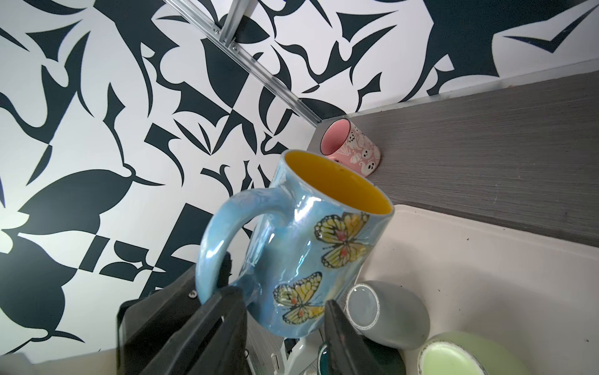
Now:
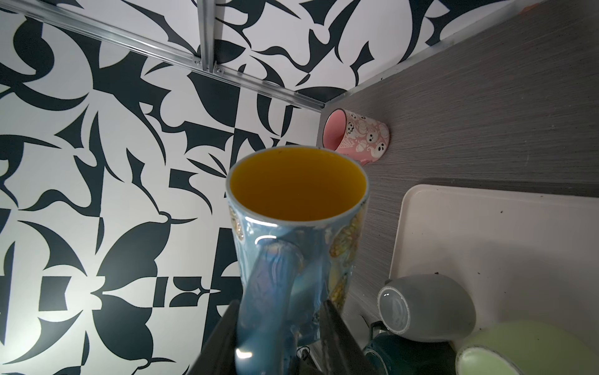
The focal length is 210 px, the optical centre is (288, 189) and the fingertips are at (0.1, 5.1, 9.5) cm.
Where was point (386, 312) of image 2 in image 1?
[356, 305]
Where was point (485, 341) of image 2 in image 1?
[448, 338]
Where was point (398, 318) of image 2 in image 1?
[367, 312]
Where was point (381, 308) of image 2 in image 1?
[350, 303]
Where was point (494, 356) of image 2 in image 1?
[457, 349]
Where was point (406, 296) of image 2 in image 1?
[377, 294]
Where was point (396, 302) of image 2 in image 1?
[369, 297]
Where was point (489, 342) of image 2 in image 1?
[453, 339]
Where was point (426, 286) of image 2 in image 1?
[394, 291]
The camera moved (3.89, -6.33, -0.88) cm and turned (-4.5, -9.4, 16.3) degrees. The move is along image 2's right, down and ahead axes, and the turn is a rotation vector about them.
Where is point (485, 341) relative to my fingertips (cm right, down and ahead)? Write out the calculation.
Same point in image 1: (448, 338)
Lens distortion: small
Without the rotation = (448, 338) rotated by (4.5, 9.4, -16.3) degrees = (541, 276)
Disparity in y = 276 − 341 = -65 px
Pixels from centre = 276 − 189 = 87 px
Depth = (focal length × move down − pixels from centre × move ahead) ÷ disparity = (210 × (-6.33) − 87 × (-0.88)) ÷ (-65) = (-1329.3 − (-76.56)) ÷ (-65) = -1252.74 ÷ (-65) = 19.3 cm
Right of the camera ≈ 18.2 cm
Down from the camera ≈ 13.0 cm
From the fingertips = (right, down, depth) − fingertips = (18.2, 13.0, 19.3) − (0.1, 5.1, 9.5) = (18.1, 7.9, 9.8) cm
Between the fingers? no
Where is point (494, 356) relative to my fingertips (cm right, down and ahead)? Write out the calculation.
Same point in image 1: (457, 349)
Lens distortion: small
Without the rotation = (457, 349) rotated by (4.5, 9.4, -16.3) degrees = (556, 286)
Disparity in y = 286 − 356 = -70 px
Pixels from centre = 286 − 189 = 97 px
Depth = (focal length × move down − pixels from centre × move ahead) ÷ disparity = (210 × (-6.33) − 97 × (-0.88)) ÷ (-70) = (-1329.3 − (-85.36)) ÷ (-70) = -1243.94 ÷ (-70) = 17.8 cm
Right of the camera ≈ 17.5 cm
Down from the camera ≈ 13.3 cm
From the fingertips = (right, down, depth) − fingertips = (17.5, 13.3, 17.8) − (0.1, 5.1, 9.5) = (17.4, 8.2, 8.3) cm
Between the fingers? no
